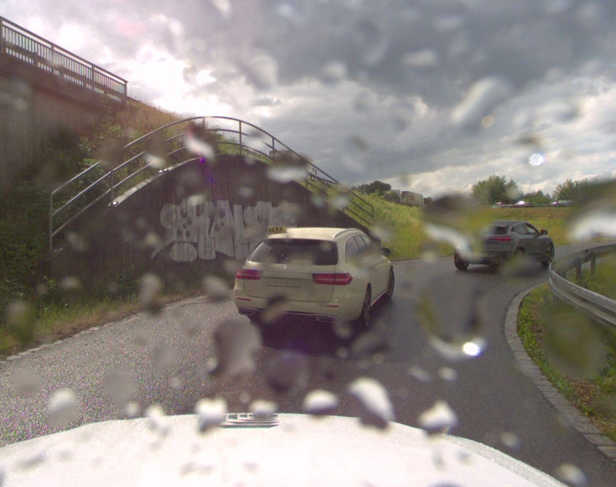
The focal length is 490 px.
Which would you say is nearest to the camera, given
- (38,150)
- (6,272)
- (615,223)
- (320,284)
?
(320,284)

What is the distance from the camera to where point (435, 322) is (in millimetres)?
8039

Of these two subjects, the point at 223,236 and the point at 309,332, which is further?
the point at 223,236

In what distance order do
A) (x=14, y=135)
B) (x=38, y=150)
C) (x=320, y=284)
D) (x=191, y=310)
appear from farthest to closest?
(x=38, y=150) > (x=14, y=135) > (x=191, y=310) > (x=320, y=284)

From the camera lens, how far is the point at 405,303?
9566mm

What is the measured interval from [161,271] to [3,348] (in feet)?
21.0

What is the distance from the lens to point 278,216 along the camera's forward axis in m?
17.3

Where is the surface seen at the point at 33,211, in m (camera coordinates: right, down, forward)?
(-6.71, -0.75, 10.91)

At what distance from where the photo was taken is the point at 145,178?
1273cm

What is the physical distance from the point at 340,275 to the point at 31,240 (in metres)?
7.23

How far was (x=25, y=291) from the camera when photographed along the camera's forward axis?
8845mm

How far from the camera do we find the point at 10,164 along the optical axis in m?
13.1

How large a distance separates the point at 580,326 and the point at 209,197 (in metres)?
9.81

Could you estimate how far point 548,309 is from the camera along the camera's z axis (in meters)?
8.08

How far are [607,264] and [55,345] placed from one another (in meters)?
14.6

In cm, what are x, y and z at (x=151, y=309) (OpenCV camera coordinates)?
(-286, 118, 848)

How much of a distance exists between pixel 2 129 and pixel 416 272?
1276 centimetres

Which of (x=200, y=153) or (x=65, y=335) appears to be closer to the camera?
(x=65, y=335)

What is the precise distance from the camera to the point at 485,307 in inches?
373

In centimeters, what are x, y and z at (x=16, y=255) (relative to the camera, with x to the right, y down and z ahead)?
(-622, 25, 949)

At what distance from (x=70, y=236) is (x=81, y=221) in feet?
2.72

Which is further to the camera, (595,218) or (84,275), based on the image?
(595,218)

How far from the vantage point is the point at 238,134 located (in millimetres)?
15981
